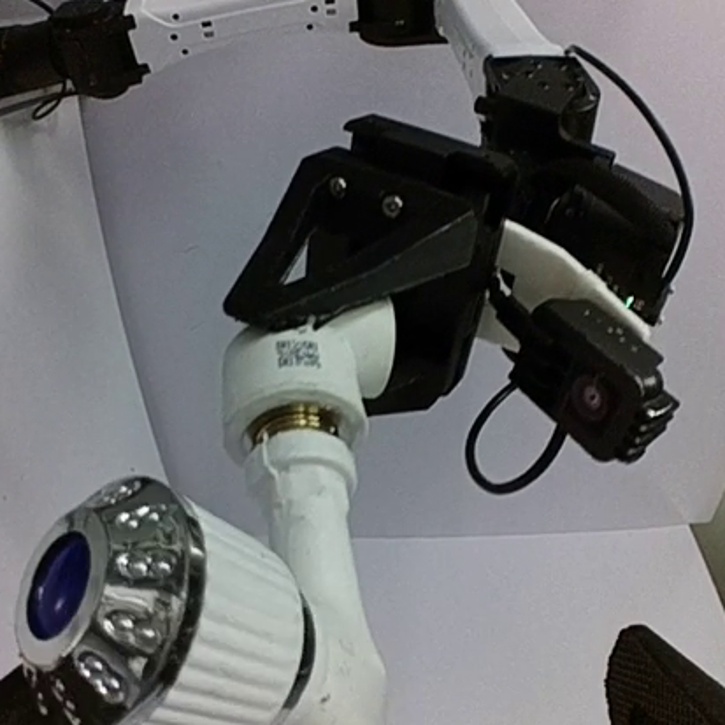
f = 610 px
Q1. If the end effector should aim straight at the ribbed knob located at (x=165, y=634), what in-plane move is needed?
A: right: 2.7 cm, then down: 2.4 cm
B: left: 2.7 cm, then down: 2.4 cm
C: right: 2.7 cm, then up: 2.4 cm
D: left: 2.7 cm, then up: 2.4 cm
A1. D: left: 2.7 cm, then up: 2.4 cm

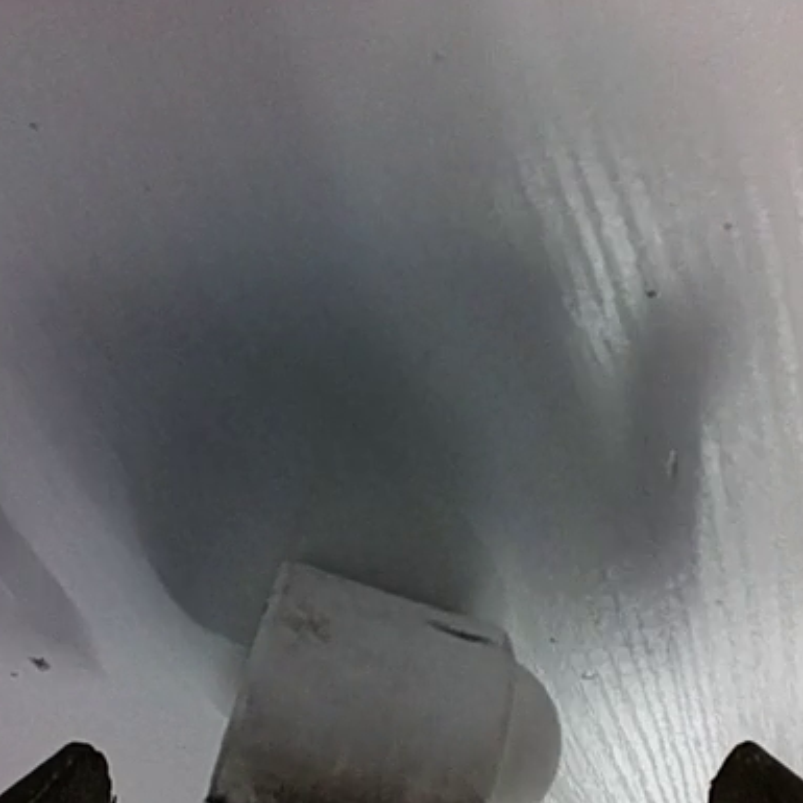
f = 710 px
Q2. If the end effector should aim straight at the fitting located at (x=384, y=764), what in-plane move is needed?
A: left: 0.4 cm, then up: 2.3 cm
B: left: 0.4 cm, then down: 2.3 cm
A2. A: left: 0.4 cm, then up: 2.3 cm

